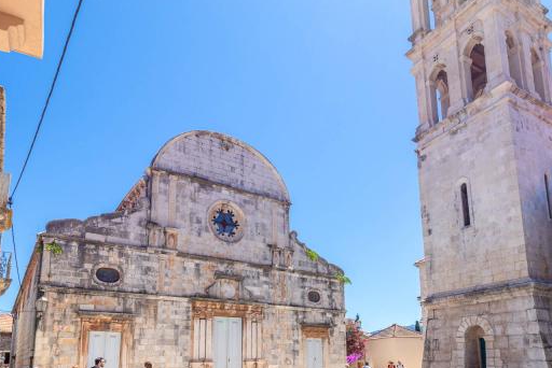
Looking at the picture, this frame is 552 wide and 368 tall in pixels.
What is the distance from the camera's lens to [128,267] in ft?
62.9

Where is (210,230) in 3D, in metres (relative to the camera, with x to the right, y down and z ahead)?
(-2.57, 1.86, 21.35)

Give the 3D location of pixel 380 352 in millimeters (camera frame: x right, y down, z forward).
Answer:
(6442, 10408, 32433)

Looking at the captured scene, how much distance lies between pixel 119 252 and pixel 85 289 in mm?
1700

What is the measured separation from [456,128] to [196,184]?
1035 cm

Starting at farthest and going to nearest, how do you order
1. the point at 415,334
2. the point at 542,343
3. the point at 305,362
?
the point at 415,334, the point at 305,362, the point at 542,343

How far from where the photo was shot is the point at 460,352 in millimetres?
15821

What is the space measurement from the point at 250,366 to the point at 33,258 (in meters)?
8.85

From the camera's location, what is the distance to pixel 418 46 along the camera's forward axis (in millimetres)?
20484

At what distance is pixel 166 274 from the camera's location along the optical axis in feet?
65.0

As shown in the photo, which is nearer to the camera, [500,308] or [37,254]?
[500,308]

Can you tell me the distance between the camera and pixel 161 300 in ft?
63.5

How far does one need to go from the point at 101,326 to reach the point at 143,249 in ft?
9.75

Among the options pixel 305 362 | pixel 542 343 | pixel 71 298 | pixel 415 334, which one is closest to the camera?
pixel 542 343

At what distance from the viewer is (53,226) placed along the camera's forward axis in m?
18.2

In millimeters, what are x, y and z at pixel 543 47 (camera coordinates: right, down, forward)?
(10462, -5330, 19631)

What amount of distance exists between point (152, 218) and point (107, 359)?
16.6 ft

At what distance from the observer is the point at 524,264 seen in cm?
1464

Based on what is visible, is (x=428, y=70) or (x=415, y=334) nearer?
(x=428, y=70)

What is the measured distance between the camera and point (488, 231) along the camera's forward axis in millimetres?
16099

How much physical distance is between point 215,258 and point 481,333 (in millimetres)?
10191

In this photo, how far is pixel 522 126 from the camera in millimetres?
16396

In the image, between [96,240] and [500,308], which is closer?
[500,308]
